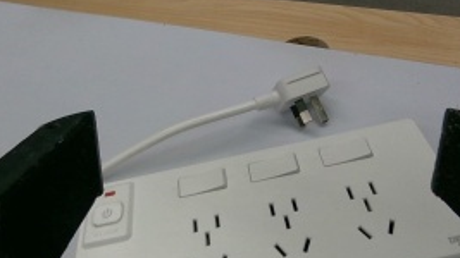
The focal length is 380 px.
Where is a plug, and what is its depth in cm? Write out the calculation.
Position in the image: (298, 88)
Opposite edges: (299, 74), (308, 121)
Apparent span = sqrt((308 - 299)**2 + (121 - 74)**2) = 48 px
Real span ~ 3.4 cm
Depth = focal length * real span / apparent span = 380 * 3.4 / 48 = 26.9 cm
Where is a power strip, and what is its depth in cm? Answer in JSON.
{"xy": [309, 222], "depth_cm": 19.8}
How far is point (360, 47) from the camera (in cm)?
35.5
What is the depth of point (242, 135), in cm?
28.0
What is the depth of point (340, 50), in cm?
35.8
